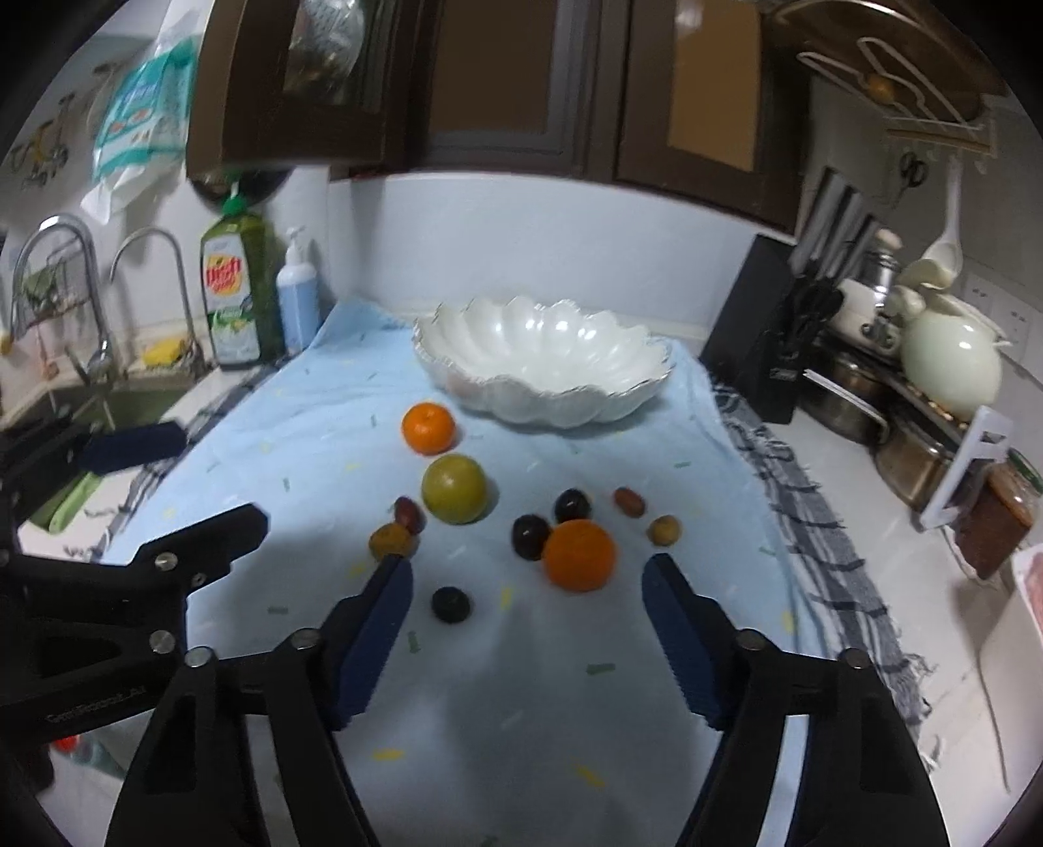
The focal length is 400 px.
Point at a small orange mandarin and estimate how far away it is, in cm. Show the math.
Location: (427, 428)
Edges: (404, 441), (453, 417)
Size in the image = √((453 - 404)² + (441 - 417)²) = 55 px
True size ≈ 4.6 cm
Distance = focal length · true size / size in the image = 400 · 4.6 / 55 = 33.5 cm
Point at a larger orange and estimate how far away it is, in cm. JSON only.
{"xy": [579, 555], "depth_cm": 22.7}
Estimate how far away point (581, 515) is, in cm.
27.8
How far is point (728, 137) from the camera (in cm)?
45.7
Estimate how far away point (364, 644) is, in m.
0.074
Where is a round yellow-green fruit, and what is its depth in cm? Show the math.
Location: (453, 488)
Edges: (440, 456), (469, 523)
Size in the image = √((469 - 440)² + (523 - 456)²) = 73 px
True size ≈ 5.0 cm
Distance = focal length · true size / size in the image = 400 · 5.0 / 73 = 27.4 cm
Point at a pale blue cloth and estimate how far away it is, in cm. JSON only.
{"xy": [587, 749], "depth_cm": 15.0}
